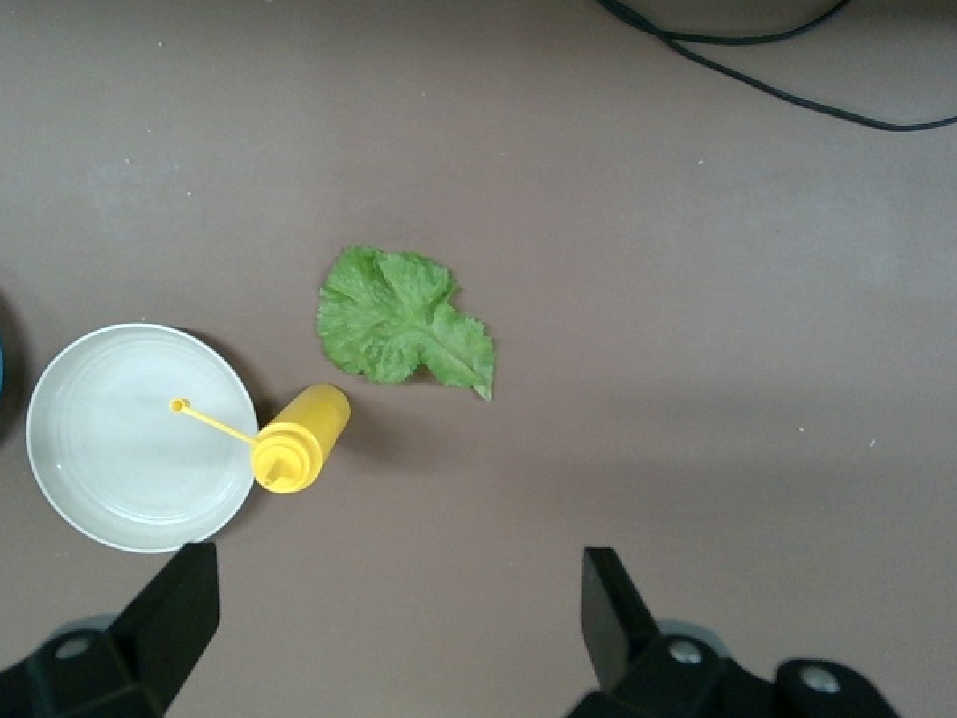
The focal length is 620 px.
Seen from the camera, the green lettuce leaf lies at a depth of 531 millimeters.
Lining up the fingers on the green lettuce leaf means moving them 33 millimeters to the left and 27 millimeters up.
